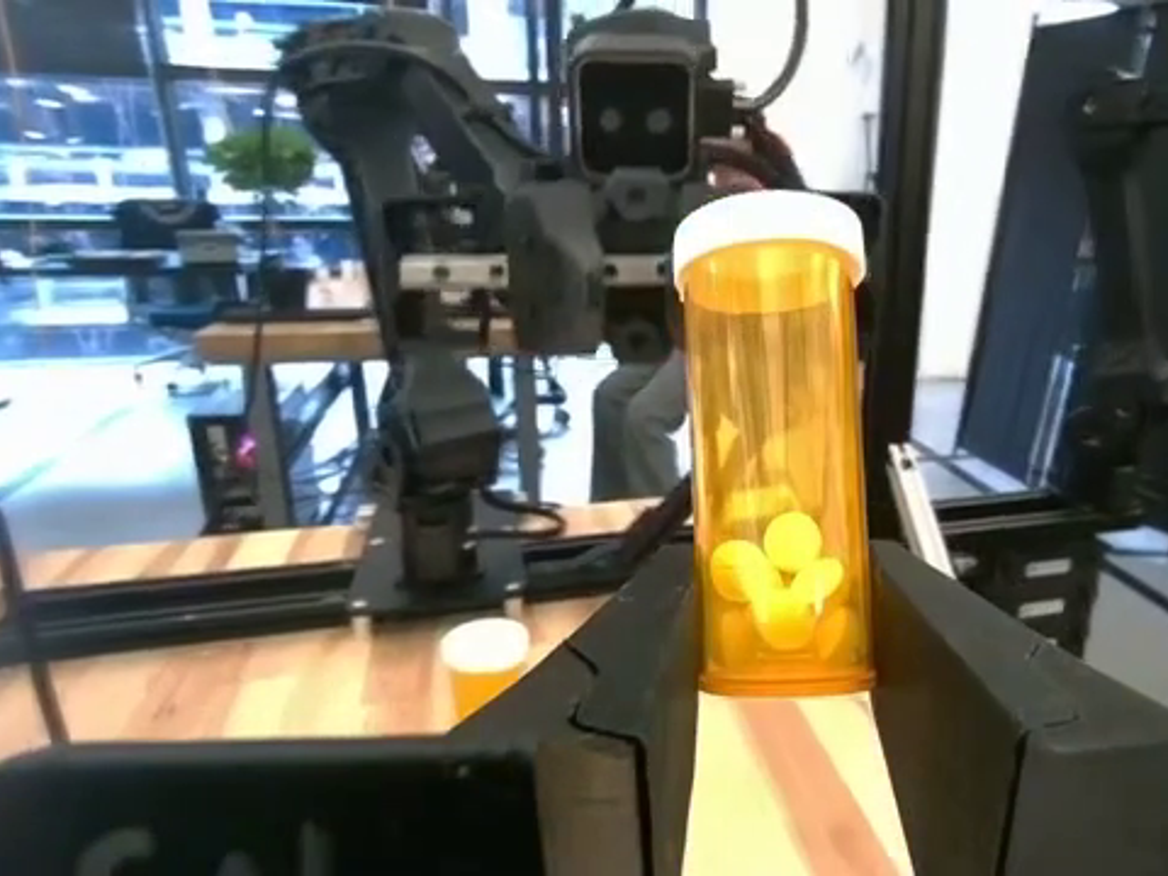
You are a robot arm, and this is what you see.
Q1. Is the orange medicine bottle at (767, 244) more than 47 millimeters wide, edge to edge? True or false?
A1. false

